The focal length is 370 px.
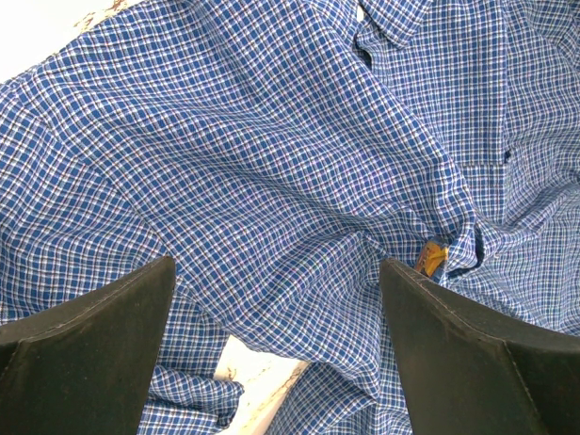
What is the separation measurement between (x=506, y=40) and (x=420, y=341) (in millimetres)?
285

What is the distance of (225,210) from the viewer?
0.249 m

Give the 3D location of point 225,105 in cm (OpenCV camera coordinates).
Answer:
(-4.2, -7.3, 24.3)

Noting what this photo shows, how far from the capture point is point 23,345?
67mm

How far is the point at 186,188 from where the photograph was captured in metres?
0.247

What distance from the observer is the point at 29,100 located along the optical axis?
0.655 feet

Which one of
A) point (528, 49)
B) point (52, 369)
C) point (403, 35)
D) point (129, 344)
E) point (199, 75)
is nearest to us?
point (52, 369)

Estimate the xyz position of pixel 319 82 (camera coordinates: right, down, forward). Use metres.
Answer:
(0.019, -0.087, 0.236)

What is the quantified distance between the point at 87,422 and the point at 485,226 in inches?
11.05

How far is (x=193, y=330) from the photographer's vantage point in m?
0.260

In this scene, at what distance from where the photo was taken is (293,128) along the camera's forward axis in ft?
0.819

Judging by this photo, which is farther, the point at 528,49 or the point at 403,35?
the point at 528,49

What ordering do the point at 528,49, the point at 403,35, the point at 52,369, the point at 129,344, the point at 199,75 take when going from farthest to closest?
1. the point at 528,49
2. the point at 403,35
3. the point at 199,75
4. the point at 129,344
5. the point at 52,369

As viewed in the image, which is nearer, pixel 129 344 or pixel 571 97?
pixel 129 344

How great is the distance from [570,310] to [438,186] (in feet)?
1.008

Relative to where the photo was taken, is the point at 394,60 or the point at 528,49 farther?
the point at 528,49

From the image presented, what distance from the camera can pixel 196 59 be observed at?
0.238 metres

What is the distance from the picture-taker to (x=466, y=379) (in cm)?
7.7

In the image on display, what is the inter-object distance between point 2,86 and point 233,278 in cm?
16.8

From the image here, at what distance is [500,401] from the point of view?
0.212 feet

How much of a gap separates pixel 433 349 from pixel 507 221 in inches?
11.32

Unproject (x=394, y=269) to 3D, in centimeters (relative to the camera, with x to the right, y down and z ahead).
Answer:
(3.7, 1.9, 13.2)

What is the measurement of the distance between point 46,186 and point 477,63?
1.055ft
